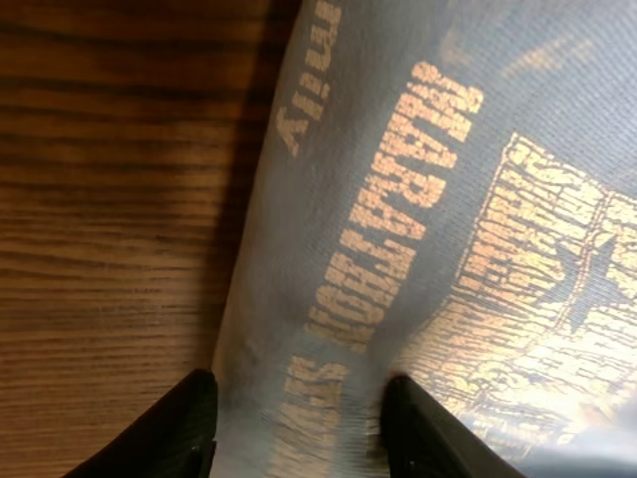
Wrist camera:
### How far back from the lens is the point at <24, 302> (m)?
0.11 meters

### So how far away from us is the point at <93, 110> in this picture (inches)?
4 inches

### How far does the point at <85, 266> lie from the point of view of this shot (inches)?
4 inches

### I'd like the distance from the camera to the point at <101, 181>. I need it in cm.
10 centimeters

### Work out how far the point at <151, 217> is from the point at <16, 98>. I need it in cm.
4 centimeters

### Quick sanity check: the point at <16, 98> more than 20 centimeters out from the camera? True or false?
false

